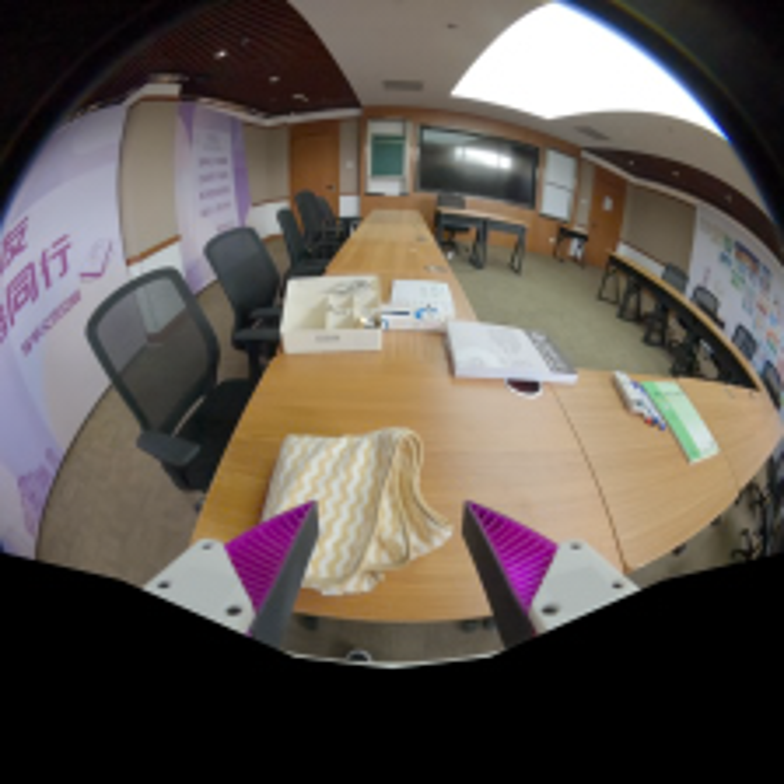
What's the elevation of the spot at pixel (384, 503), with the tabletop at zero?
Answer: around 53 mm
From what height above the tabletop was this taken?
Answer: around 354 mm
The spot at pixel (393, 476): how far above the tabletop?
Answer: around 59 mm
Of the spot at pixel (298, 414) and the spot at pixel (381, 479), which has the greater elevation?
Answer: the spot at pixel (381, 479)
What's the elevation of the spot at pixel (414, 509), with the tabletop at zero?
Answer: around 48 mm
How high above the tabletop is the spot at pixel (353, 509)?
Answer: around 46 mm
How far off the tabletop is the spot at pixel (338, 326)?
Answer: around 47 mm
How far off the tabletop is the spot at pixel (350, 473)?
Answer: around 57 mm
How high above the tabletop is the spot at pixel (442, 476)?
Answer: around 0 mm
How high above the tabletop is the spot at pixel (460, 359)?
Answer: around 26 mm
